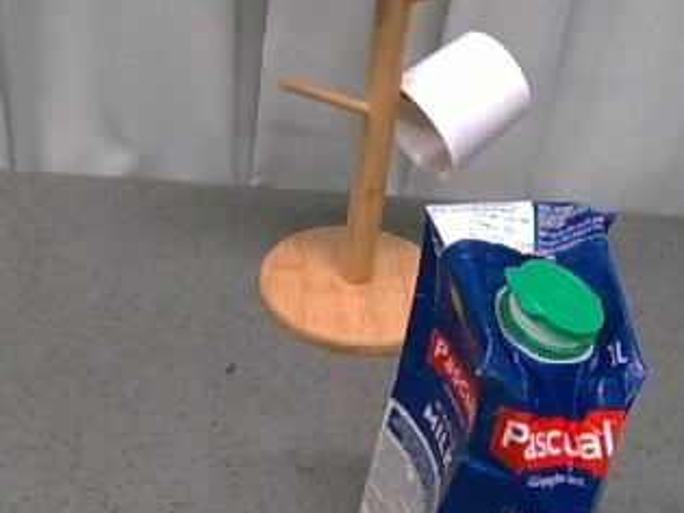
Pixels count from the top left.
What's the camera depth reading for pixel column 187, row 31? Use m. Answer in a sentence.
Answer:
By my estimate, pixel column 187, row 31 is 0.633 metres from the camera.
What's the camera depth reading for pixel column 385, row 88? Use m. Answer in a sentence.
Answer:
By my estimate, pixel column 385, row 88 is 0.504 metres from the camera.
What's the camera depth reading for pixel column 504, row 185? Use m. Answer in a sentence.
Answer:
By my estimate, pixel column 504, row 185 is 0.724 metres from the camera.
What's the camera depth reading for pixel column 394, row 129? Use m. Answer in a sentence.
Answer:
By my estimate, pixel column 394, row 129 is 0.562 metres from the camera.
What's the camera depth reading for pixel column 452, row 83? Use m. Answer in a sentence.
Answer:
By my estimate, pixel column 452, row 83 is 0.518 metres from the camera.
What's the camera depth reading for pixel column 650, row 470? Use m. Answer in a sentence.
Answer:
By my estimate, pixel column 650, row 470 is 0.495 metres from the camera.
